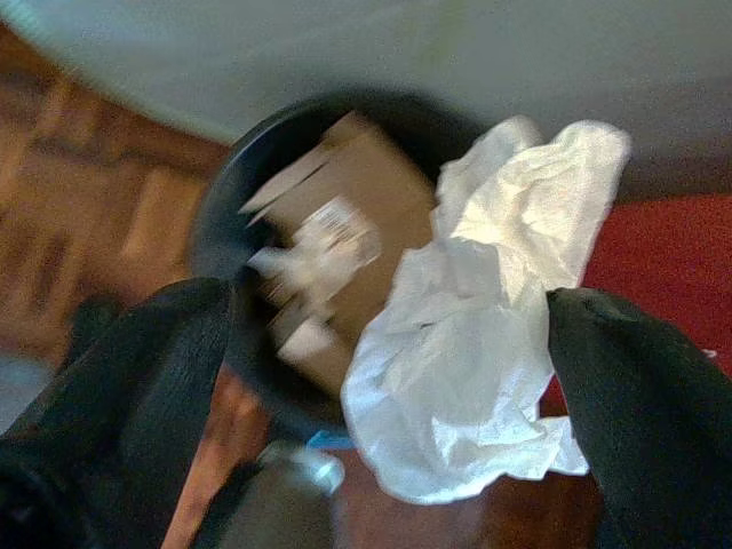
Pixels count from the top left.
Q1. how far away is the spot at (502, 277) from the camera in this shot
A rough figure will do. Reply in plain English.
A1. About 102 mm from the camera.

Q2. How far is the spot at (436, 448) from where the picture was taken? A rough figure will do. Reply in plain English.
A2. 115 mm from the camera.

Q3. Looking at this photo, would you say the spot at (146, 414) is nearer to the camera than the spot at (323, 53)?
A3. yes

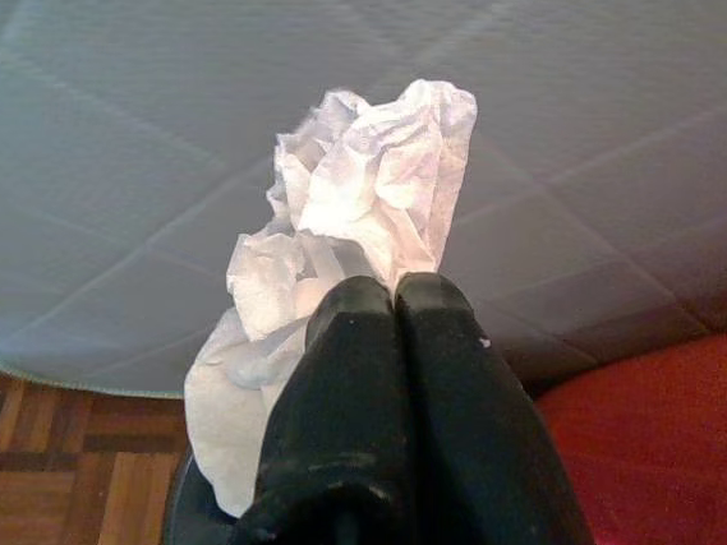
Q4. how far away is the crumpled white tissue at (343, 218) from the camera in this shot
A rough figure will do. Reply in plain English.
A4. About 111 mm from the camera.

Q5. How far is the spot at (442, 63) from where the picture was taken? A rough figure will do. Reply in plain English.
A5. 177 mm from the camera.

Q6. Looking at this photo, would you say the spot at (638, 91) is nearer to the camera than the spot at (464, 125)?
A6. no

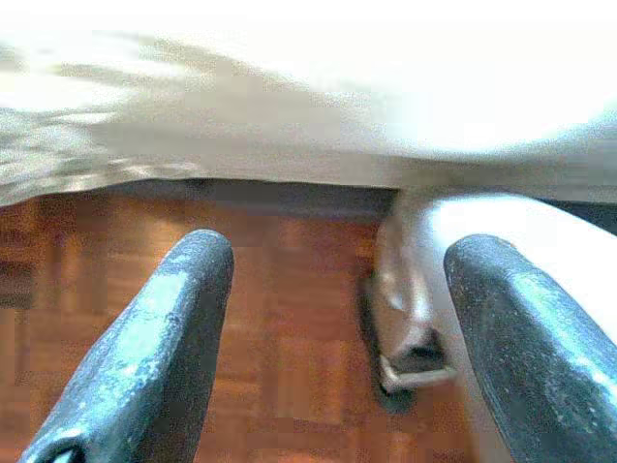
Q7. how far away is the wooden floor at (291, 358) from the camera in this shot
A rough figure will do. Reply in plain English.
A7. About 616 mm from the camera.

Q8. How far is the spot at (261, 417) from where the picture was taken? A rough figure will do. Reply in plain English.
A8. 628 mm from the camera.

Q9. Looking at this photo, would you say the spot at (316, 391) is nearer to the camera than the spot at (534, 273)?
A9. no

